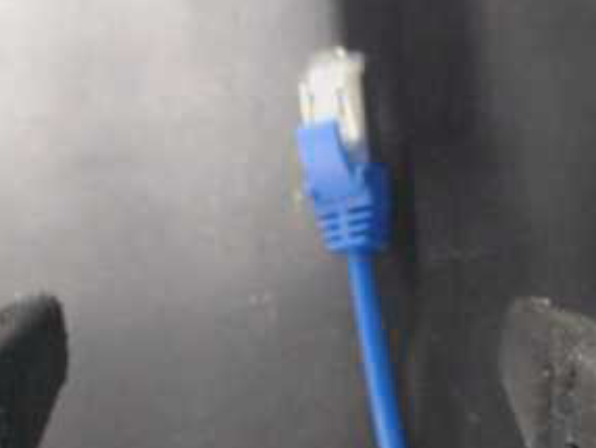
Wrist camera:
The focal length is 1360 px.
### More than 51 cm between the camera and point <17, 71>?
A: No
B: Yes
A

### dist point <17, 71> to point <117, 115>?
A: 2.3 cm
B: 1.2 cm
A

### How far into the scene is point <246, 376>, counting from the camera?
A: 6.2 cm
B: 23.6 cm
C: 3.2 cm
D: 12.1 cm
B

